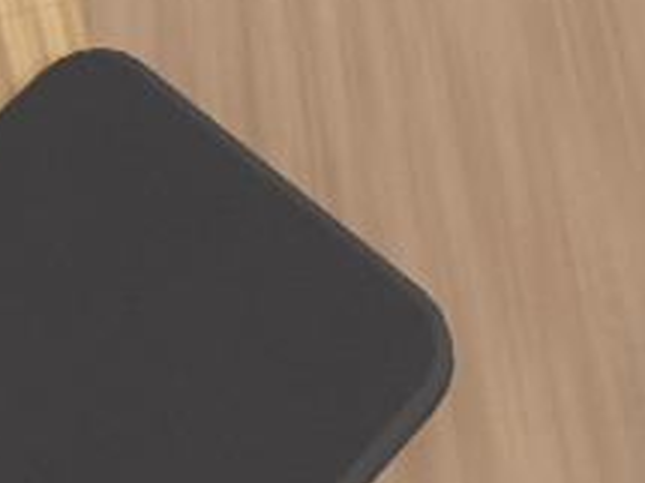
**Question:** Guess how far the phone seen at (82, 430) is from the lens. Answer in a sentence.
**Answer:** The phone seen at (82, 430) sits about 5.6 inches away.

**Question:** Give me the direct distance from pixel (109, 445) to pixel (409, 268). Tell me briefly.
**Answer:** Around 1.7 inches.

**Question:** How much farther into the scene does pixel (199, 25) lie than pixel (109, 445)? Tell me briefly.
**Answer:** Roughly 1.1 inches farther from the camera.

